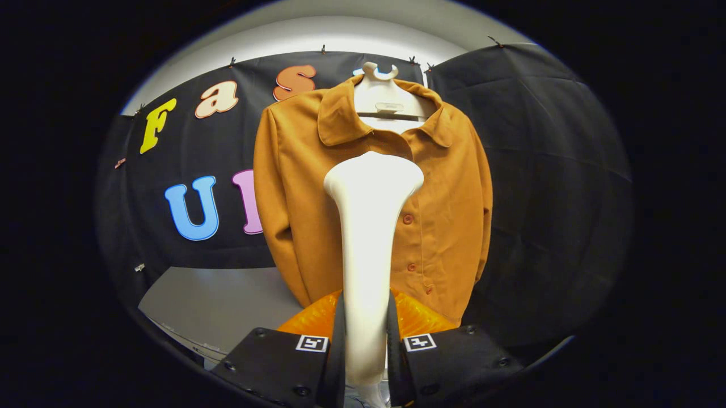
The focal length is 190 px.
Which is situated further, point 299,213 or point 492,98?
point 492,98

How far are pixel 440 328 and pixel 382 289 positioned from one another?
0.050 metres

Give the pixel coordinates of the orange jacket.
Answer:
(448, 215)

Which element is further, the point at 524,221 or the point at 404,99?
the point at 524,221

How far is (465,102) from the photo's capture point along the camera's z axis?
2.326 feet

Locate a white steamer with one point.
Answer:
(370, 226)

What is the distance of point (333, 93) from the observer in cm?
22.3

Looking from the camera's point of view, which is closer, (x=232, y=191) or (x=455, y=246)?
(x=455, y=246)

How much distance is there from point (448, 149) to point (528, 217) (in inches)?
21.91

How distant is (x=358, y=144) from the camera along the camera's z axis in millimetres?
248

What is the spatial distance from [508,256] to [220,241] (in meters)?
1.357

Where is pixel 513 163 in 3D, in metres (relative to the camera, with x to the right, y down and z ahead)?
(0.590, -0.223, 0.561)

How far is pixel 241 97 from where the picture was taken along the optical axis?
0.565 meters

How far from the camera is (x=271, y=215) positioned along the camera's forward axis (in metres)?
0.252

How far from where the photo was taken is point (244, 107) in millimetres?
595

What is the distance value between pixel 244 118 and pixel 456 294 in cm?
108.0

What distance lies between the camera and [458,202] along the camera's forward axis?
30.7cm

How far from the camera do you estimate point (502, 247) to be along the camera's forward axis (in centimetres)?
63.8

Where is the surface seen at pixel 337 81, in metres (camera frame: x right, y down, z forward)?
(-0.156, -0.773, 0.728)
